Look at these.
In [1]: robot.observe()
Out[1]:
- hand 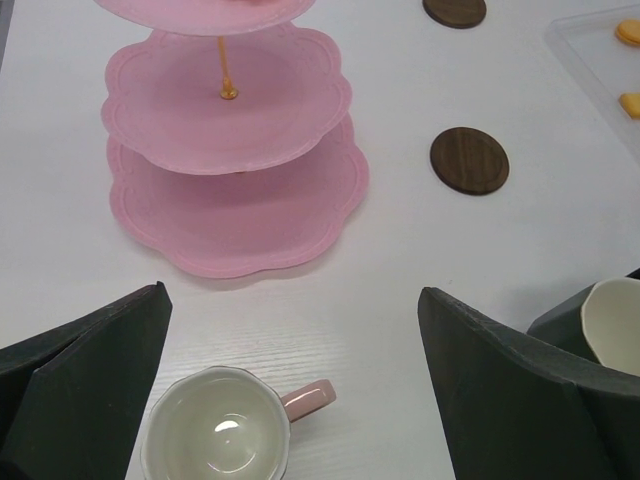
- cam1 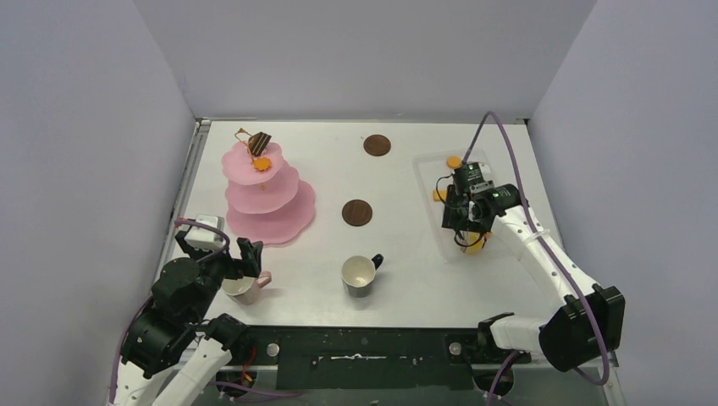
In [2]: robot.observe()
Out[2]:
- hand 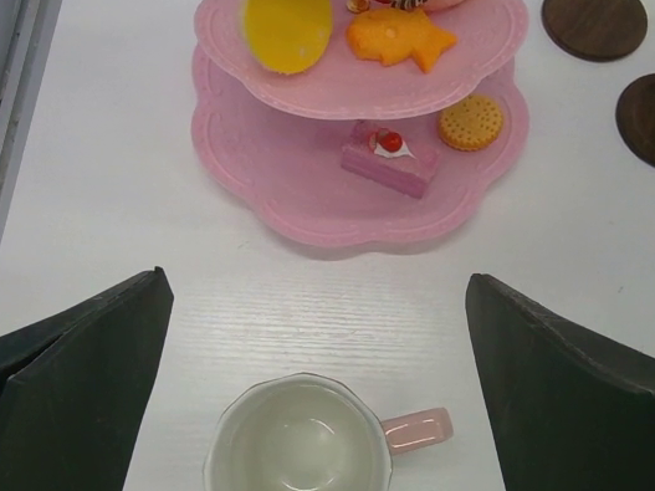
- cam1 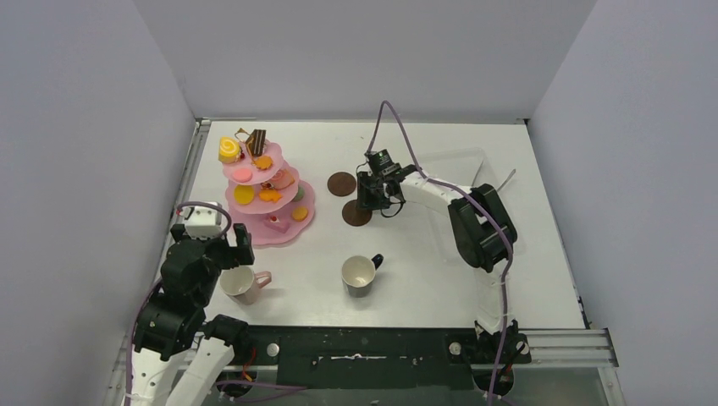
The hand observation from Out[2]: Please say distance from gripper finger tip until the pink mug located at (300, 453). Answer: approximately 21.6 centimeters
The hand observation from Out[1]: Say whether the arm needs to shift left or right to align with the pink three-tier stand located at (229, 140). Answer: left
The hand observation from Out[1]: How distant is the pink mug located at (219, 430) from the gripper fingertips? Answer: approximately 22.6 centimeters
